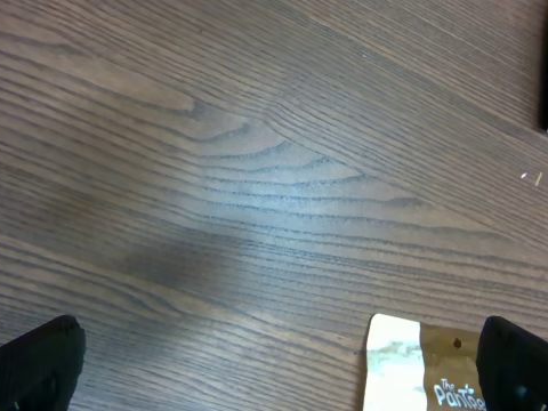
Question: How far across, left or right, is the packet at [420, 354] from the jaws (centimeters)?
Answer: Should be 11.0 cm right.

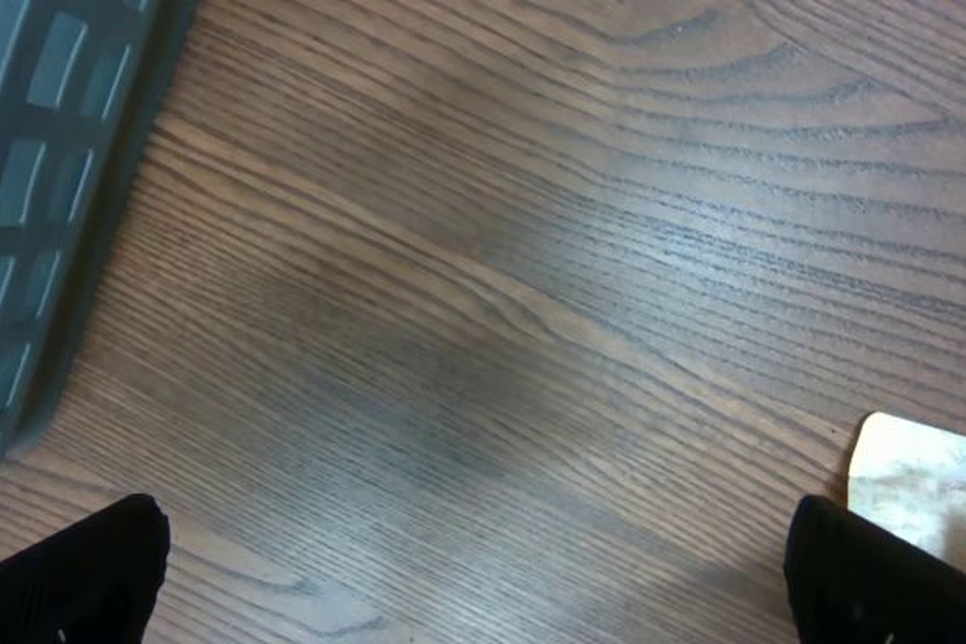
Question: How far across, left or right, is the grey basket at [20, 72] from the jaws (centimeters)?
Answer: Should be 11.6 cm left.

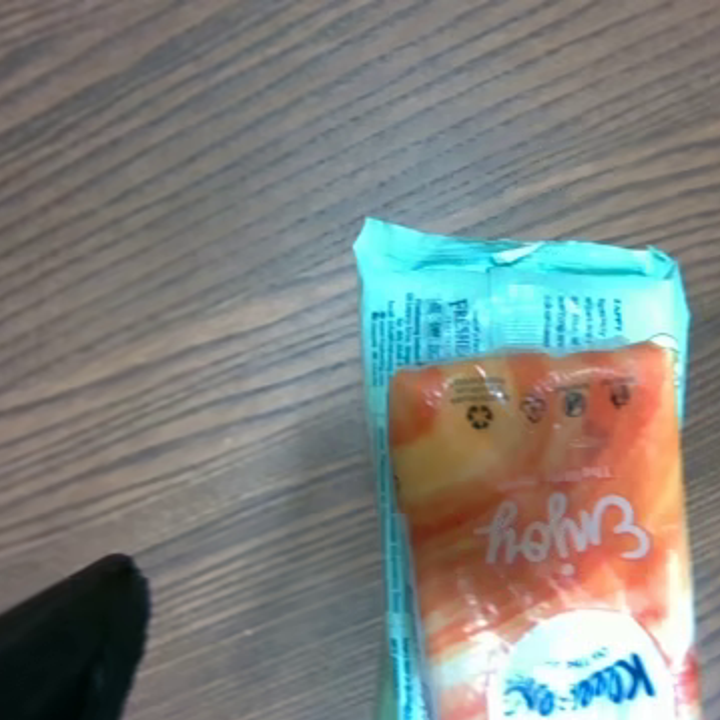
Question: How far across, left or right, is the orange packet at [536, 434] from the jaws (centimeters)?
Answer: Should be 1.5 cm right.

